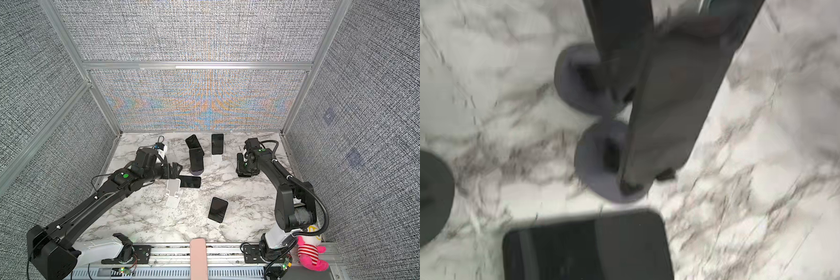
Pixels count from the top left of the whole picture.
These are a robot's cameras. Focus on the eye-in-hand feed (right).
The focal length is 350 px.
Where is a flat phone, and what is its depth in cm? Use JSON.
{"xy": [585, 264], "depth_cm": 30.2}
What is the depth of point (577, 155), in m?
0.338
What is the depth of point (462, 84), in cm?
32.2
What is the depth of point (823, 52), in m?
0.507
